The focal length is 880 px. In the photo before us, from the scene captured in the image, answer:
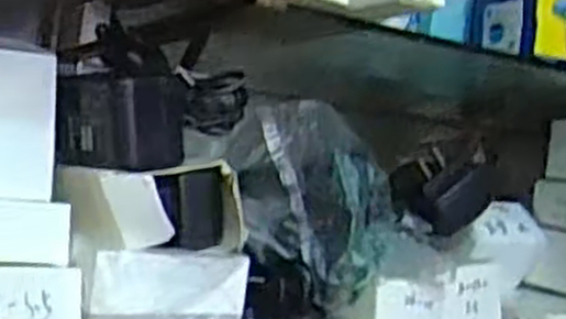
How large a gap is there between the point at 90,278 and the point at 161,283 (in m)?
0.031

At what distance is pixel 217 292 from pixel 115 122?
9.3cm

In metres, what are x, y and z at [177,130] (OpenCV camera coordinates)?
(-0.049, -0.014, 0.415)

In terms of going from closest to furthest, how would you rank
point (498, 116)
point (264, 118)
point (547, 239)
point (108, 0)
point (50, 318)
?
point (50, 318) < point (108, 0) < point (264, 118) < point (547, 239) < point (498, 116)

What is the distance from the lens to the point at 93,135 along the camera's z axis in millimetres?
417

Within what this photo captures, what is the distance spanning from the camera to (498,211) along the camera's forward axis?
2.040 ft

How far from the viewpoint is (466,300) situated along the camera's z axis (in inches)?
20.86

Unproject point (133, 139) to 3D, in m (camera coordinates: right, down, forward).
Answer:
(-0.068, -0.009, 0.407)

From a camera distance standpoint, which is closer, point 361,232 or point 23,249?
point 23,249

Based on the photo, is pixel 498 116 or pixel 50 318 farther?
pixel 498 116

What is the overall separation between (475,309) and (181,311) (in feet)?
0.681

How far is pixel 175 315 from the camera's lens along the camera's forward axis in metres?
0.418

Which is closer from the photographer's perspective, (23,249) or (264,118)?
(23,249)

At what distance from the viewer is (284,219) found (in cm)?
49.8

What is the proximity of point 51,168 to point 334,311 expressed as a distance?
17.1 centimetres

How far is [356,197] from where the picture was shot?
49.8 cm

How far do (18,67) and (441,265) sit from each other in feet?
0.815

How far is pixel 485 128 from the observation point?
32.84 inches

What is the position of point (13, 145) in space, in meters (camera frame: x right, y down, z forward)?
(-0.125, -0.006, 0.414)

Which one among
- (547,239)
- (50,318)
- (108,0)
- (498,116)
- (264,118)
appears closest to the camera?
(50,318)

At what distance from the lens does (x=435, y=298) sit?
0.498 m

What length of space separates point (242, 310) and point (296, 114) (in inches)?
5.37

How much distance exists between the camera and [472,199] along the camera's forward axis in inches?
21.96
